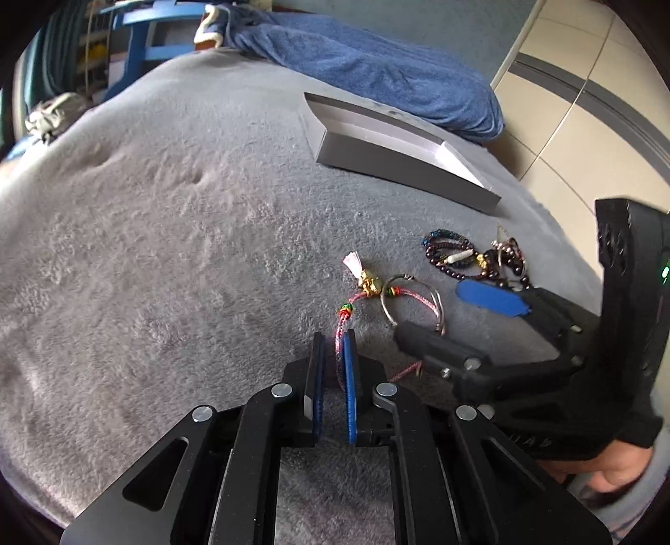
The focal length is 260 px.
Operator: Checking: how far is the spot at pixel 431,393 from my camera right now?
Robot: Roughly 12.2 cm from the viewpoint.
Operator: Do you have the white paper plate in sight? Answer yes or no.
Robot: no
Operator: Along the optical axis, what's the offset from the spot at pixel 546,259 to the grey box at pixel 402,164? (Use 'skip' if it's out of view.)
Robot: Looks like -10.9 cm.
